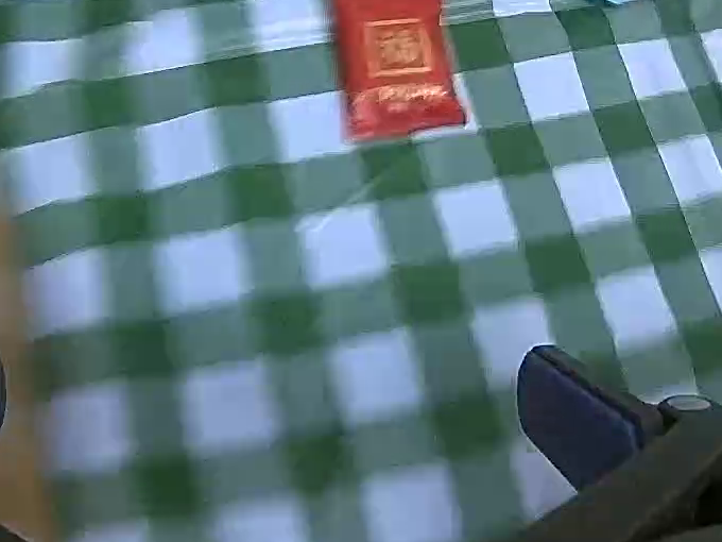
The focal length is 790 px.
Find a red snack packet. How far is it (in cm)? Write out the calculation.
Location: (392, 51)
Edges: (339, 65), (447, 50)
Size in the image = √((447 − 339)² + (65 − 50)²) = 109 px
Actual size ≈ 5.5 cm
Depth = focal length × actual size / size in the image = 790 × 5.5 / 109 = 39.9 cm
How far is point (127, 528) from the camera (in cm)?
28.1
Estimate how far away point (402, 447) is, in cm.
29.9
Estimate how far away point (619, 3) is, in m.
0.403
